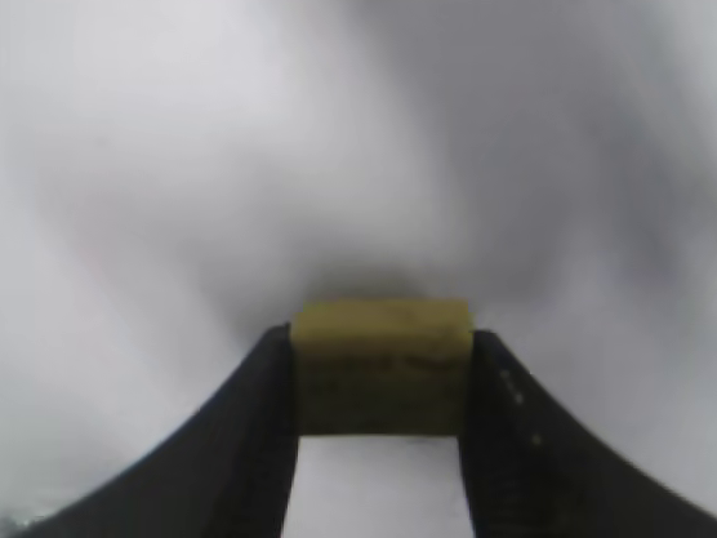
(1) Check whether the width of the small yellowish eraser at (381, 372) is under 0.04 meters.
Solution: Yes.
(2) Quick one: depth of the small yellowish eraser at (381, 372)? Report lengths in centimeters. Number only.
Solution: 10.7
